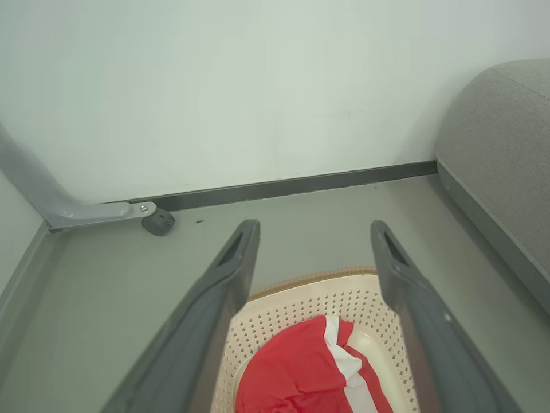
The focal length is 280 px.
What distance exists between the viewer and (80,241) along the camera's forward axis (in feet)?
2.117

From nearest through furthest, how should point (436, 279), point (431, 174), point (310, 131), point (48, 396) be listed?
point (48, 396) < point (436, 279) < point (310, 131) < point (431, 174)

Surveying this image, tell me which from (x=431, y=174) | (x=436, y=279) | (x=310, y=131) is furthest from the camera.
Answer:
(x=431, y=174)

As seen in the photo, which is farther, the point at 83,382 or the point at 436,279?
the point at 436,279

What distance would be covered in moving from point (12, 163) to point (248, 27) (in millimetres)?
471

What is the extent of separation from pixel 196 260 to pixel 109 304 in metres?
0.168

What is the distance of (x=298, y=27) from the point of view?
1.574 feet

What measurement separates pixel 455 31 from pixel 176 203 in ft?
2.299

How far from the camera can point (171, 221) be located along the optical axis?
64.7 cm

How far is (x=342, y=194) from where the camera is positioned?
2.342 ft

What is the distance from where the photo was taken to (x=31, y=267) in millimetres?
535

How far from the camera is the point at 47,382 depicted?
1.441ft

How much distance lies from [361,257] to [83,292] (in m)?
0.551

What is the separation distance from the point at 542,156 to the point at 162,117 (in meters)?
0.661

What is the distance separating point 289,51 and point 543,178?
0.477 m

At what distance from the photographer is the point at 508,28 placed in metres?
0.504

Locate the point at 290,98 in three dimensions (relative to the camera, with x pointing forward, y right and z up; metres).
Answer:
(0.561, 0.033, 0.216)

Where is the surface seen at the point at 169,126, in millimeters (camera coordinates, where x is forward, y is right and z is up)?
(570, -201, 155)

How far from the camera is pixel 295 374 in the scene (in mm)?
389

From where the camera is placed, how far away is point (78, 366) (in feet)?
1.494

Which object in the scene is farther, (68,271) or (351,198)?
(351,198)

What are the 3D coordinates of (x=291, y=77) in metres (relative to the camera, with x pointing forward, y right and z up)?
(0.535, 0.032, 0.245)
